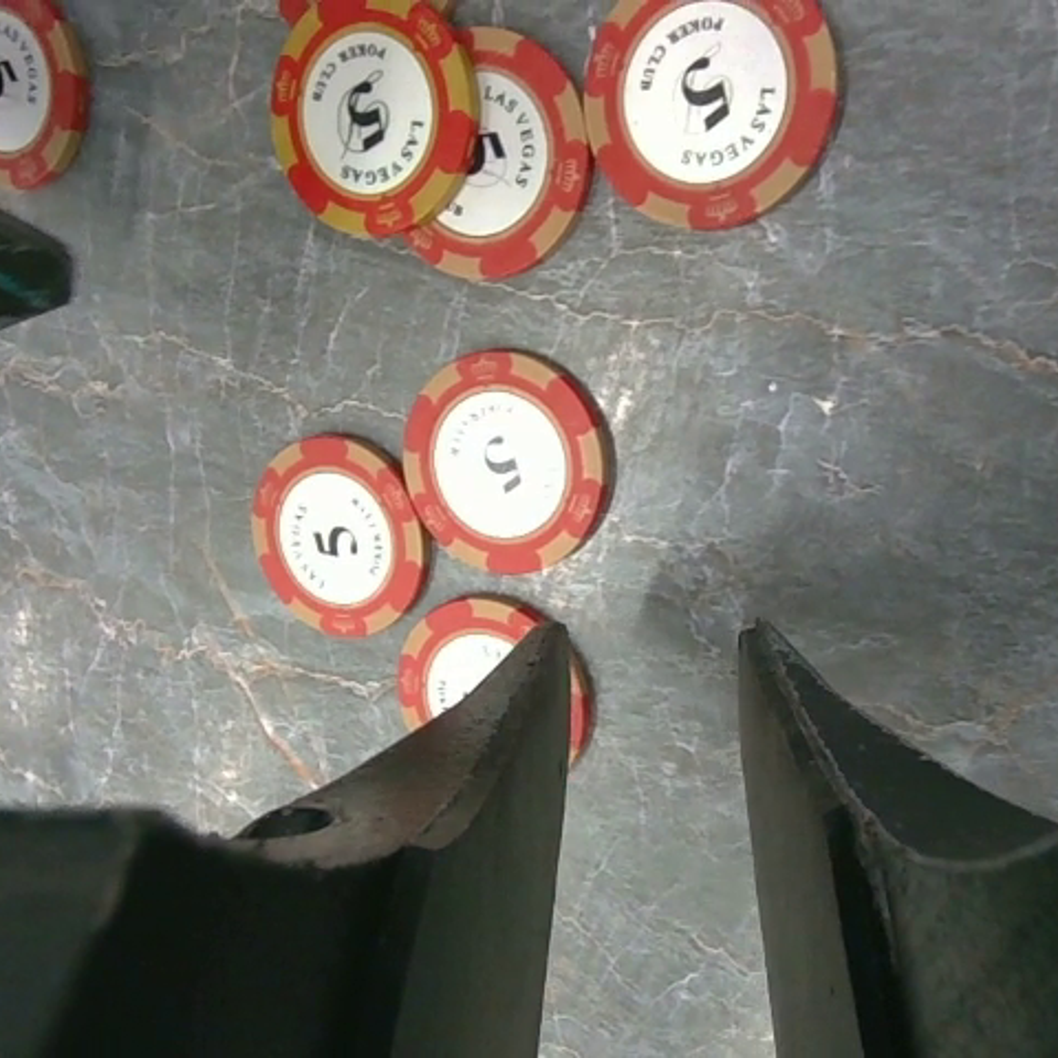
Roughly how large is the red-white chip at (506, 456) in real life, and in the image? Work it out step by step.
Real size ≈ 4.0 cm
Opposite edges: (506, 351), (506, 574)
Size in the image = 574 − 351 = 223 px
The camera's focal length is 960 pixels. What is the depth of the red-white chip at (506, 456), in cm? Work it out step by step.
Depth = focal length × real size / size in the image = 960 × 4.0 / 223 = 17.2 cm
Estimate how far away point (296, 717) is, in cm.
20.0
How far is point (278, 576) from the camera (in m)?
0.191
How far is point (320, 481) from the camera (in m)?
0.182
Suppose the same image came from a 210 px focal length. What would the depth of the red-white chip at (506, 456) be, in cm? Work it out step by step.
Depth = focal length × real size / size in the image = 210 × 4.0 / 223 = 3.8 cm
